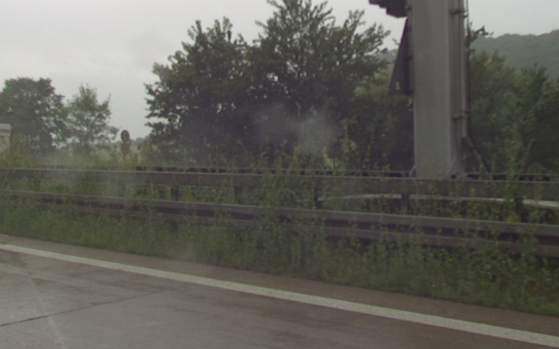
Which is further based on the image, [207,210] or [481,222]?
[207,210]

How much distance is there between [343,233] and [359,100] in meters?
30.5

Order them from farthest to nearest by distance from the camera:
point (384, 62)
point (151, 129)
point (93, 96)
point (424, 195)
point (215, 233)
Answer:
point (93, 96)
point (151, 129)
point (384, 62)
point (215, 233)
point (424, 195)

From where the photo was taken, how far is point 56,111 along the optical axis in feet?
223

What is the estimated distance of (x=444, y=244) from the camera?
7446 millimetres

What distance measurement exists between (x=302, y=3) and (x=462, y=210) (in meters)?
33.6

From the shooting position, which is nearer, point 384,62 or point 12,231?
point 12,231

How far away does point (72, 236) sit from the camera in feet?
35.9

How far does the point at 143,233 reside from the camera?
34.0 feet

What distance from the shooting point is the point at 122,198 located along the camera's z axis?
10.8 meters

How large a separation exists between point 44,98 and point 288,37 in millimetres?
39879

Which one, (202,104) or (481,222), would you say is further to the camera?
(202,104)

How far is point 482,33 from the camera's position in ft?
108

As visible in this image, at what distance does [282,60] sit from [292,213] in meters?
29.3

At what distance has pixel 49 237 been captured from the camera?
37.5 feet

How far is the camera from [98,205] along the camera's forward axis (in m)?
11.3

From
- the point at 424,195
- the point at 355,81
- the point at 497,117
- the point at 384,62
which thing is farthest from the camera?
the point at 384,62

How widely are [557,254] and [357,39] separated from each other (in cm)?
3390

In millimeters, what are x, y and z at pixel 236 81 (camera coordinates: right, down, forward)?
(-2479, -5175, 38898)

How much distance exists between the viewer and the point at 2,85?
219 ft

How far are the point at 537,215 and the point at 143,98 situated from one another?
3944 centimetres

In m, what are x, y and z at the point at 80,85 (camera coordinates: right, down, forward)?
(-17.94, -7.74, 60.69)

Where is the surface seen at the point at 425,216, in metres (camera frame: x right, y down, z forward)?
(1.56, 0.43, 7.51)
